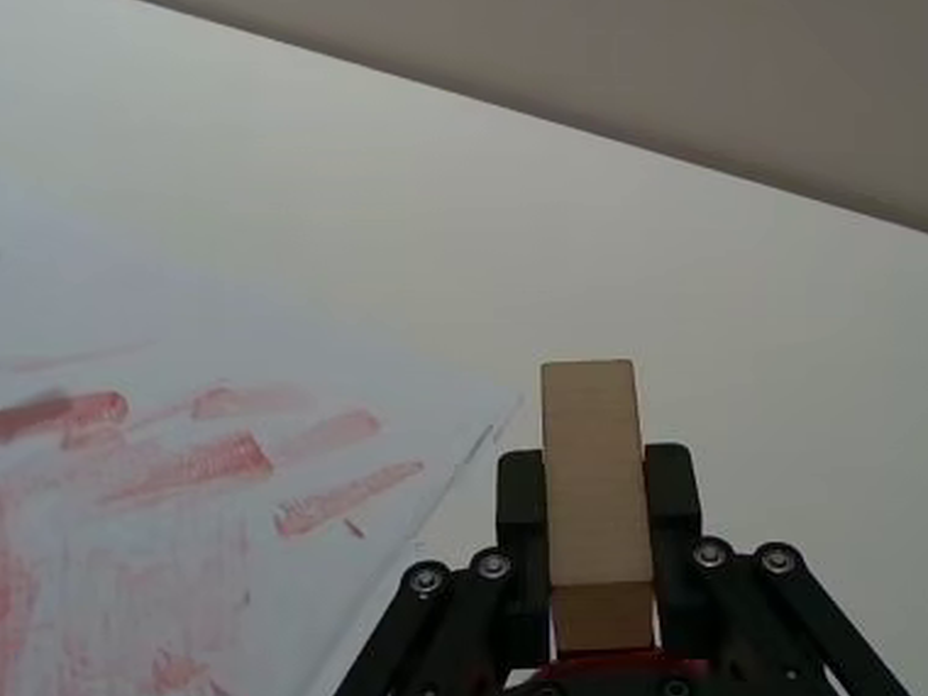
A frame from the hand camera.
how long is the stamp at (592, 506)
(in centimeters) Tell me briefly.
The longest side of the stamp at (592, 506) is approximately 4.8 cm.
